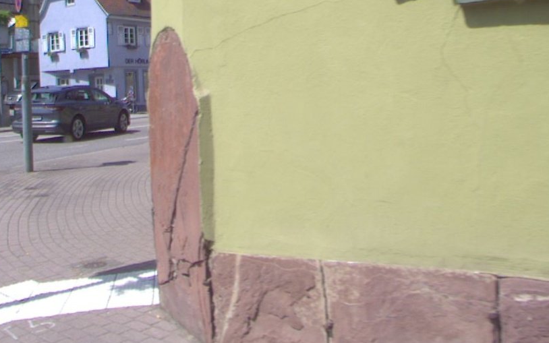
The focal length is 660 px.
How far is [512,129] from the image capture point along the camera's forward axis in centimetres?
271

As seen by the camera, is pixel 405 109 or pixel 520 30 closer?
pixel 520 30

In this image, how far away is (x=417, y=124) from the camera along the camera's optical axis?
2923 millimetres

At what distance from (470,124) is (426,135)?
196 millimetres

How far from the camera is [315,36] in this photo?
10.3ft

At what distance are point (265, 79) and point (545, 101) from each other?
1.34m

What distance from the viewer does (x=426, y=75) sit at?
9.43 ft

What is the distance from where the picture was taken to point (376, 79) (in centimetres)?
301

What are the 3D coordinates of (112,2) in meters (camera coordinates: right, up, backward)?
(-10.02, 10.02, -40.04)

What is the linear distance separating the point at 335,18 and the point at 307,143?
1.96 feet

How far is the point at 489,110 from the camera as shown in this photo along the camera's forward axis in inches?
109

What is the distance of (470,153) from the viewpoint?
2.81m

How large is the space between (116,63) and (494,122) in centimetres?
3935

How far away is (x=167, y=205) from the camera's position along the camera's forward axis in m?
7.97

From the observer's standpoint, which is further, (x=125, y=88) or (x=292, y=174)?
(x=125, y=88)

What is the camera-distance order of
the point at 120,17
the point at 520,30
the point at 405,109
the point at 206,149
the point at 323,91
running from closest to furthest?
the point at 520,30 < the point at 405,109 < the point at 323,91 < the point at 206,149 < the point at 120,17

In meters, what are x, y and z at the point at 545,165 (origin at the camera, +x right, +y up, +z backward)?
(1.08, 0.03, -2.66)

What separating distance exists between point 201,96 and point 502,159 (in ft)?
5.11

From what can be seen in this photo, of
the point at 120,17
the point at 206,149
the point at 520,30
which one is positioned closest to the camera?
the point at 520,30

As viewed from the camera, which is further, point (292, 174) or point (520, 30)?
point (292, 174)

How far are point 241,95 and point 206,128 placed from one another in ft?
0.85

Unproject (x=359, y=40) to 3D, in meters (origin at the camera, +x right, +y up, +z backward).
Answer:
(0.39, 0.58, -3.01)

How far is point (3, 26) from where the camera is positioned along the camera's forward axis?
33.7 m
